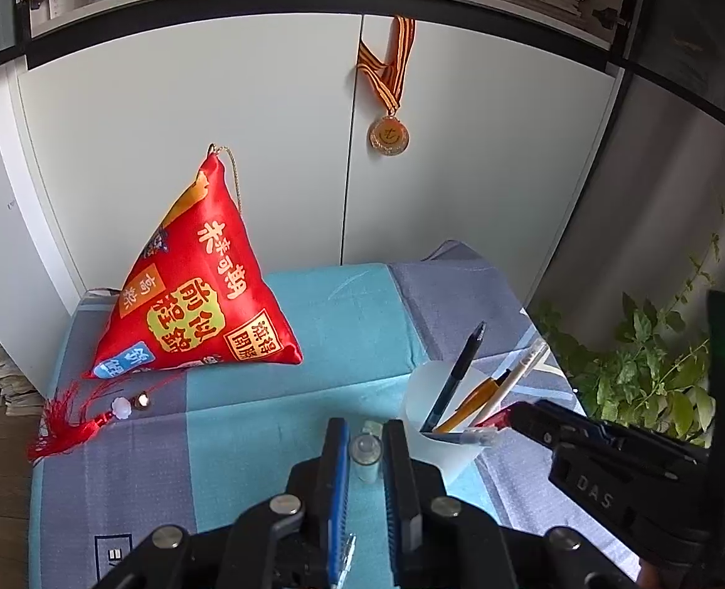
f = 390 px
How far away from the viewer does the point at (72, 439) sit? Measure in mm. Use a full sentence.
The distance between the lens and the point at (72, 439) is 277 millimeters.
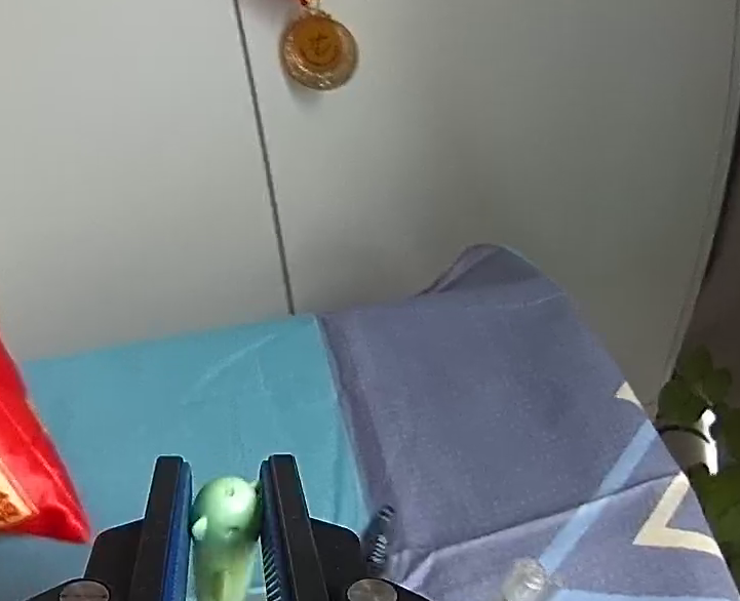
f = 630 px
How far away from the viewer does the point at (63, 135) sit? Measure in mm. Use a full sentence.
The distance between the lens and the point at (63, 135) is 472 millimeters.
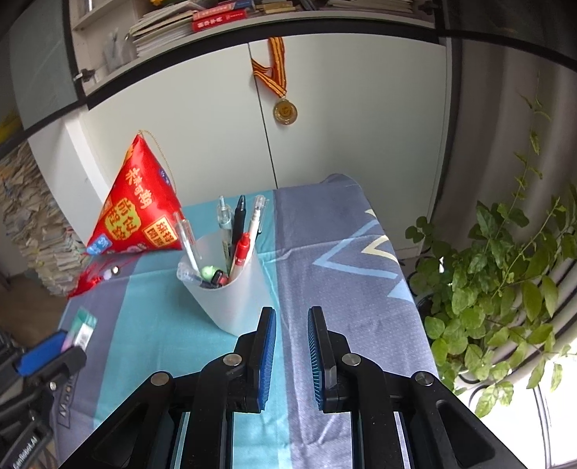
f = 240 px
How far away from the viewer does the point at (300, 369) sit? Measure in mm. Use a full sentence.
The distance between the lens and the point at (300, 369) is 209 millimeters.
